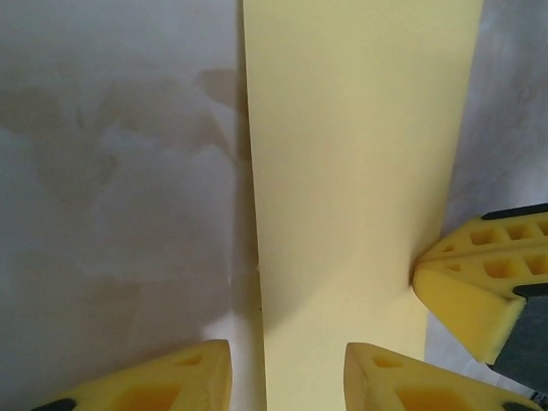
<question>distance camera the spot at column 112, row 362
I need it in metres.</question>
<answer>0.081 m</answer>
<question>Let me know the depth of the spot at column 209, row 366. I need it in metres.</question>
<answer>0.077 m</answer>
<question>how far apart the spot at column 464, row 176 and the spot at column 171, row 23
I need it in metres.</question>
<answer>0.140 m</answer>
